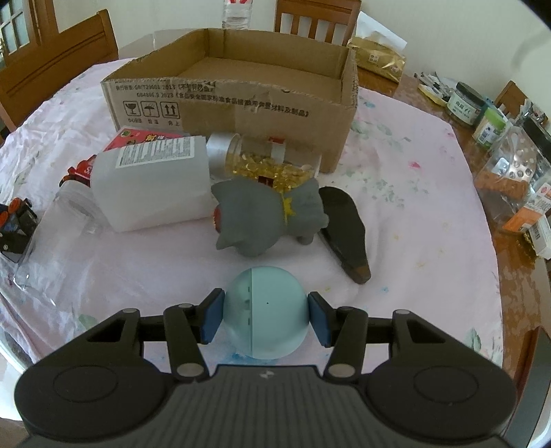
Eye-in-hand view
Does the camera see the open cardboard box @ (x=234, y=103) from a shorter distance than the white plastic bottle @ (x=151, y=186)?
No

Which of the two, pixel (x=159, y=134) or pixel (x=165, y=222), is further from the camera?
Pixel (x=159, y=134)

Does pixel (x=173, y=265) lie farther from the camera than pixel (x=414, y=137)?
No

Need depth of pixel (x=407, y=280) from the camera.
~18.7 cm

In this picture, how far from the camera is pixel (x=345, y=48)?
~30.6 cm

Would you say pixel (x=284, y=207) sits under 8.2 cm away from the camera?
No

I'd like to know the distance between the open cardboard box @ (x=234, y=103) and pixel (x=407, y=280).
~20.4 cm

